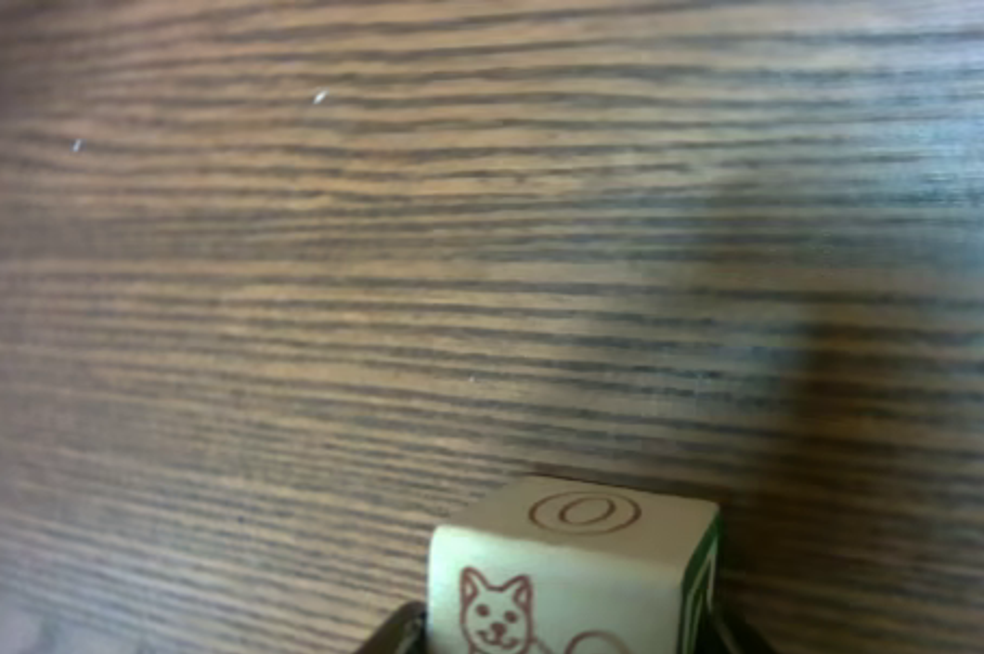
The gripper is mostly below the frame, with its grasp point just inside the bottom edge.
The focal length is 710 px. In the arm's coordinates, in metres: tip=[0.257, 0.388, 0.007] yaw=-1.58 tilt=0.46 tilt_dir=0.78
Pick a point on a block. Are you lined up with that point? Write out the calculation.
Block: at (575, 561)
Going straight down, the gripper lands at: (564, 644)
Gap right in the picture ≈ 0.006 m
Gap up in the picture ≈ 0.017 m
Picture right, in the arm's axes = (cos(yaw), sin(yaw)) = (cos(-1.58), sin(-1.58)) = (-0.009, -1.000)
Picture up, in the arm's axes = (-sin(yaw), cos(yaw)) = (1.000, -0.009)
Move = gap right × picture right + gap up × picture up = 0.006 × (-0.009, -1.000) + 0.017 × (1.000, -0.009) = (0.017, -0.006) m
New position = tip + move = (0.257, 0.388) + (0.017, -0.006) = (0.274, 0.382) m
Distance to move = √(0.017² + (-0.006)²) = 0.018 m
Lined up (within 0.02 m)? 0.018 < 0.02, so yes
